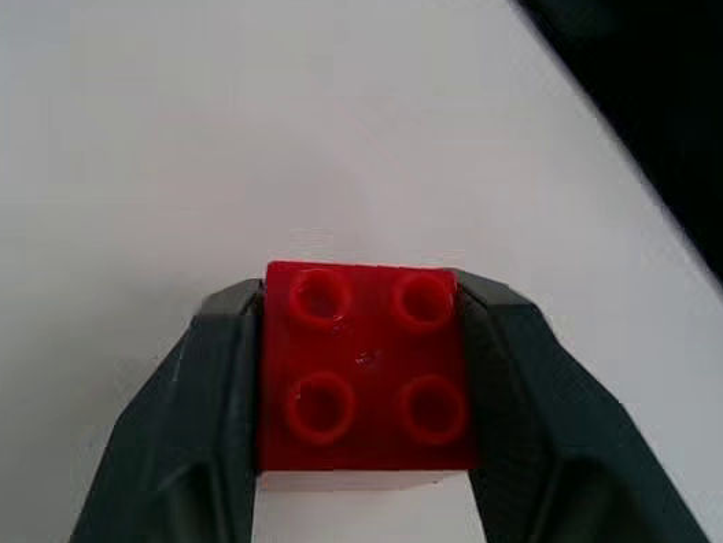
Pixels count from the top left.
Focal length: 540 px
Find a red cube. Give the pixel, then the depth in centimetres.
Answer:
<361, 380>, 8.0 centimeters
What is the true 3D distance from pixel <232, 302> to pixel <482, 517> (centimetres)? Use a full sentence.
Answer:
Between pixel <232, 302> and pixel <482, 517>, the distance is 4.7 centimeters.
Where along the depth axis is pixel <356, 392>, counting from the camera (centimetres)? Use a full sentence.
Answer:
From the lens, pixel <356, 392> is about 7.9 centimeters away.
